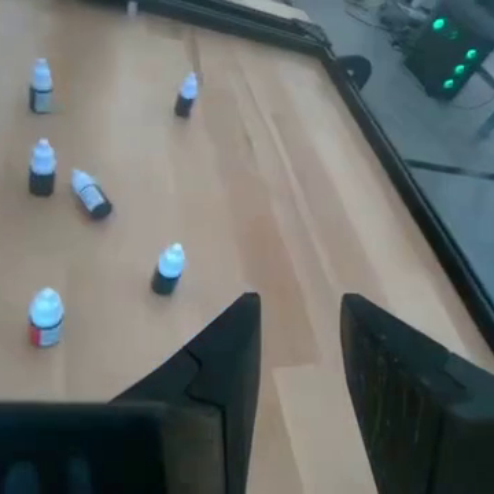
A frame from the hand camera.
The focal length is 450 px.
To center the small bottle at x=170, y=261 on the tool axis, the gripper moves 7.0 cm left and 6.4 cm down.
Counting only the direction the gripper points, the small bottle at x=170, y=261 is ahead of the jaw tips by 19.3 cm.
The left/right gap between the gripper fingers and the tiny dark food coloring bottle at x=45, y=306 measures 13.0 cm left.
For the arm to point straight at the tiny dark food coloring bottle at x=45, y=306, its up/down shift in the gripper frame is 6.6 cm down.
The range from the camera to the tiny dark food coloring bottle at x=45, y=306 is 25.4 cm.
